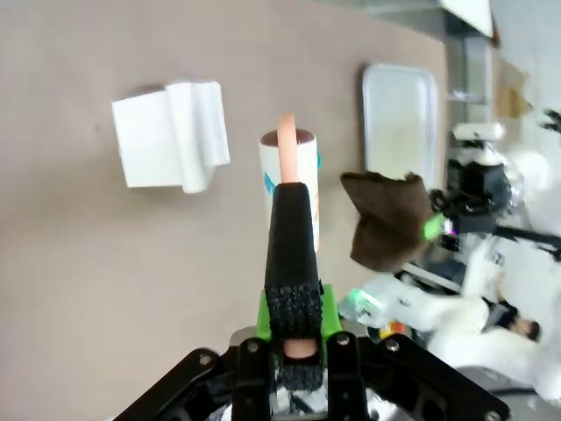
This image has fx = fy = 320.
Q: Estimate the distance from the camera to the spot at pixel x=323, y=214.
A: roughly 582 mm
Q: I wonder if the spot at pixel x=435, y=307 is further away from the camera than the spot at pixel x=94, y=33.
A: yes
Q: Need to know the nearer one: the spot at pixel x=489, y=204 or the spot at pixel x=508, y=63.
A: the spot at pixel x=489, y=204
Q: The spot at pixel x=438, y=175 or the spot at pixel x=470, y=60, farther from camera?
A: the spot at pixel x=470, y=60
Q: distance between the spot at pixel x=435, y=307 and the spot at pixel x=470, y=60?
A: roughly 3584 mm
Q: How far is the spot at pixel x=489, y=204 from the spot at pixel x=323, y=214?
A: roughly 299 mm
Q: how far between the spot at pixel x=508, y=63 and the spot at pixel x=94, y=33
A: roughly 2481 mm
